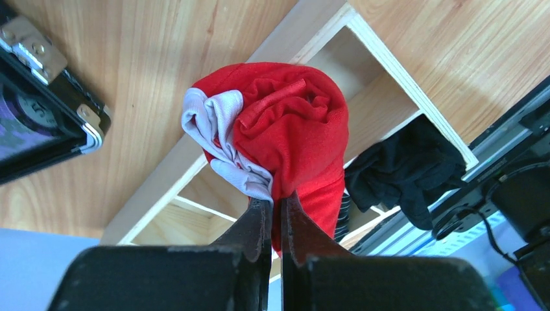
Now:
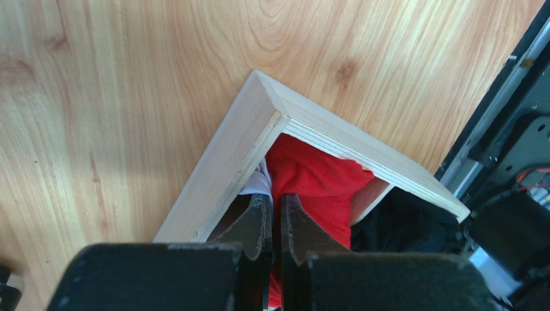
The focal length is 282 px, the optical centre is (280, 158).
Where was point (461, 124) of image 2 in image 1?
[534, 83]
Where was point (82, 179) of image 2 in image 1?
[199, 25]
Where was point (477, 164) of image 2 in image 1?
[526, 130]
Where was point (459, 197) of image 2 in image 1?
[496, 159]
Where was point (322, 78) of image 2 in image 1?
out of view
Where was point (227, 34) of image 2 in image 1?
out of view
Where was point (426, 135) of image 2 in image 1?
[500, 83]
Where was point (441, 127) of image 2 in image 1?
[516, 80]
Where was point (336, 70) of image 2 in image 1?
out of view
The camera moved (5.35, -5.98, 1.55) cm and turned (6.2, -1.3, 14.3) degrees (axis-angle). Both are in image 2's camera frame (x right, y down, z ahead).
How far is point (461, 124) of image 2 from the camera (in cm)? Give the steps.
Same point in image 1: (534, 83)
Lens distortion: small
Corrected for the turn = (534, 83) rotated by (-6.2, 1.3, -14.3) degrees = (514, 54)
Disparity in y = 54 - 124 = -70 px
Pixels from centre = 54 - 158 = -104 px
Depth = (focal length × move down - pixels from centre × move ahead) / disparity = (282 × (-5.98) - (-104) × 1.55) / (-70) = (-1686.36 - (-161.2)) / (-70) = -1525.16 / (-70) = 21.8 cm
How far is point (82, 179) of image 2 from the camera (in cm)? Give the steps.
Same point in image 1: (199, 25)
Lens distortion: small
Corrected for the turn = (199, 25) rotated by (-6.2, 1.3, -14.3) degrees = (184, 83)
Disparity in x = 184 - 82 = 102 px
Pixels from centre = 184 - 280 = -96 px
Depth = (focal length × move right - pixels from centre × move ahead) / disparity = (282 × 5.35 - (-96) × 1.55) / 102 = (1508.7 - (-148.8)) / 102 = 1657.5 / 102 = 16.2 cm
